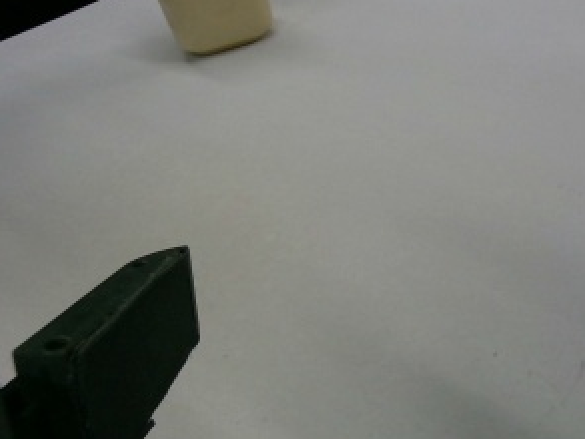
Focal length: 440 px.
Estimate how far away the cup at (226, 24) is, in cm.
33.8
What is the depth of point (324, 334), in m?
0.162
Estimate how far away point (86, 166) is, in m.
0.266
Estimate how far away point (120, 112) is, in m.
0.310
